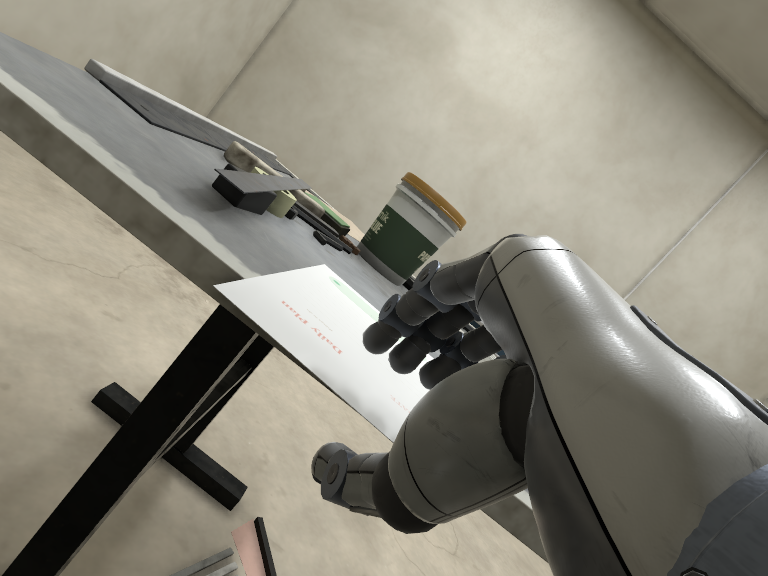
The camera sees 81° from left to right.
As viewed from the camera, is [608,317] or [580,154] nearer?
[608,317]

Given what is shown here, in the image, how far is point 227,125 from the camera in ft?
10.385

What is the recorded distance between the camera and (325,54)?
3.075 meters

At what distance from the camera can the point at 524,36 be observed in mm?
3012

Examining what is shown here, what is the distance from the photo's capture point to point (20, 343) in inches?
40.86

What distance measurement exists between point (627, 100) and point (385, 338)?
11.601 feet

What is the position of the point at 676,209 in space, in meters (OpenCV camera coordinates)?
(2.040, -0.547, 3.132)

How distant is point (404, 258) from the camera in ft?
2.175

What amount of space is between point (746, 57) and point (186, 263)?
367.3 centimetres

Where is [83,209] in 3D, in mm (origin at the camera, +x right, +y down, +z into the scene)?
(-1200, -314, 1794)

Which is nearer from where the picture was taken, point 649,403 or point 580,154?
point 649,403

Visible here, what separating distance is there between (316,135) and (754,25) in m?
2.661

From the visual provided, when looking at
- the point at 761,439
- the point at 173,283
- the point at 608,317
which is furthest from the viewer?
the point at 173,283

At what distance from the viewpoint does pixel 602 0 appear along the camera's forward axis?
116.69 inches

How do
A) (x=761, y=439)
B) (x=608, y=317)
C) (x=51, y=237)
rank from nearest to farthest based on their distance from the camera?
(x=761, y=439), (x=608, y=317), (x=51, y=237)

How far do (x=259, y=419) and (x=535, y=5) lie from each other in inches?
122.08

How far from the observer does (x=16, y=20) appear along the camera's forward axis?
1.623m

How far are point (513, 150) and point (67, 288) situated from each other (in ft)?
8.979

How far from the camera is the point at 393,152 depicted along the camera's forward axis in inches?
123.98

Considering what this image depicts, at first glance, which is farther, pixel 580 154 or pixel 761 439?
pixel 580 154

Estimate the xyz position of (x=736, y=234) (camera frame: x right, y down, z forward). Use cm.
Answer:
(246.5, -37.4, 314.1)

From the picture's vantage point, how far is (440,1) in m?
3.001

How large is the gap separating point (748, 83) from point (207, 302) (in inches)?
138.49
